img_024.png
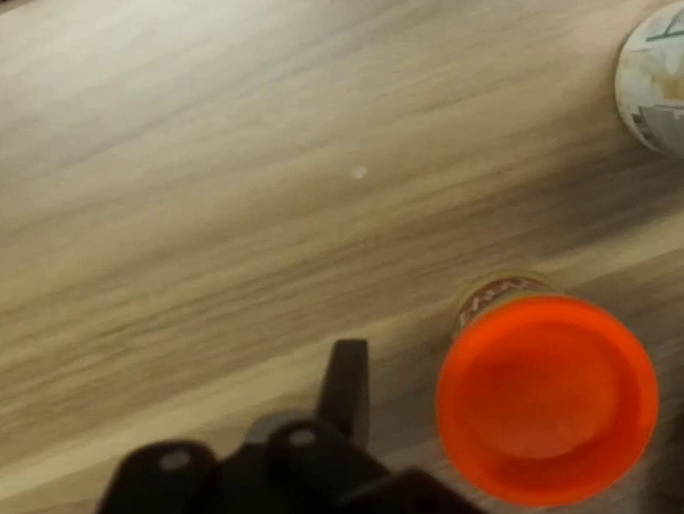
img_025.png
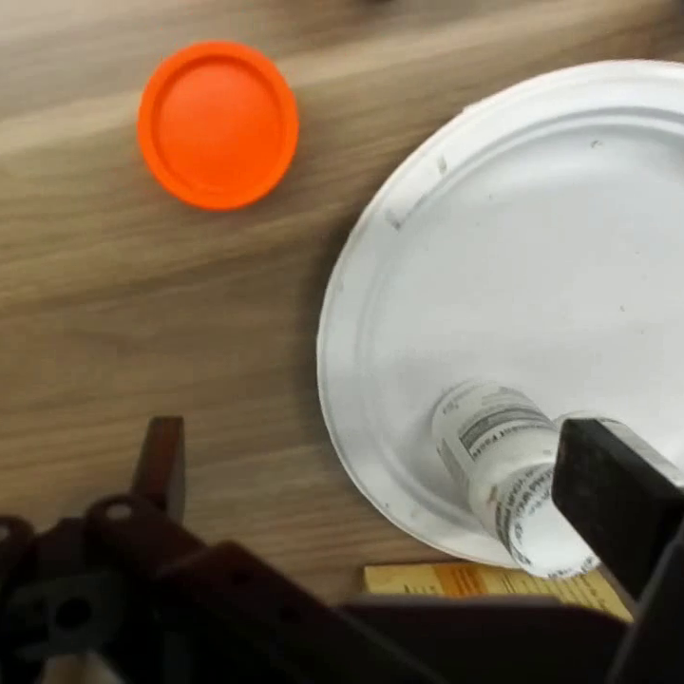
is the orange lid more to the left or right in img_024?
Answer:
right
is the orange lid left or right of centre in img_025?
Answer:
left
